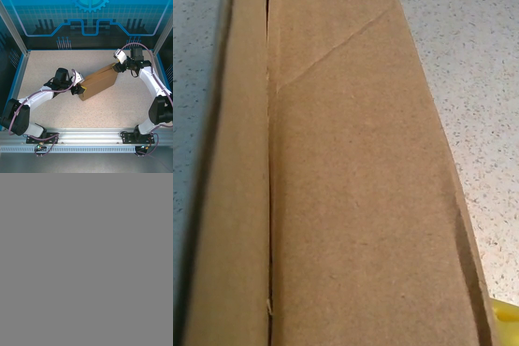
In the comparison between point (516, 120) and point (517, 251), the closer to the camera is point (517, 251).
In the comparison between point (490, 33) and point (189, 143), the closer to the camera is point (189, 143).
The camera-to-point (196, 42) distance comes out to 15.1 inches.
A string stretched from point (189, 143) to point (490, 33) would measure 13.4 inches.
